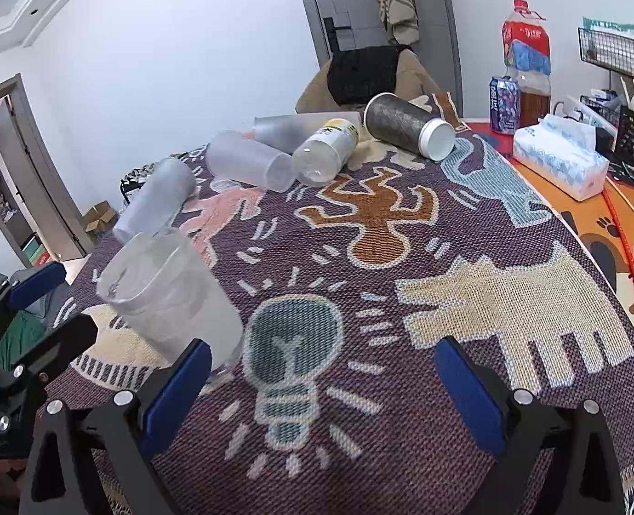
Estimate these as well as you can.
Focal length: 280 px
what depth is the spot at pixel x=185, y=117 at 166 cm or so.
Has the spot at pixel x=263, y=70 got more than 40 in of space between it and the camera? Yep
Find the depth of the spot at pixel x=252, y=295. I'd estimate 24 cm.
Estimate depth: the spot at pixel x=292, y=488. It's roughly 12 cm from the lens.
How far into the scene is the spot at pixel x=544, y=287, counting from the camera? About 17 cm.
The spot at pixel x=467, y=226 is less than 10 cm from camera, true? Nope
